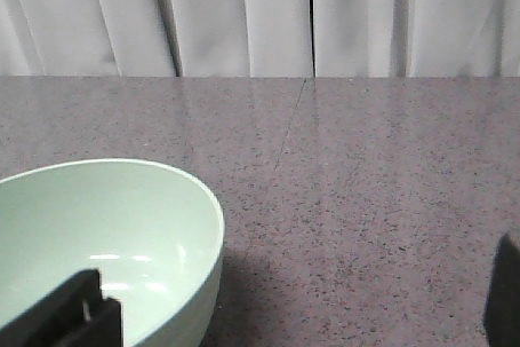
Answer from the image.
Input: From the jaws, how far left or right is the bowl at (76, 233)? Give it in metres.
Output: left 0.158 metres
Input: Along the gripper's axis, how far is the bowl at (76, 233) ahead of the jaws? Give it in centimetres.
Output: 26.3 centimetres
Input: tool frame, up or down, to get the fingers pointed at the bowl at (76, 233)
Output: down
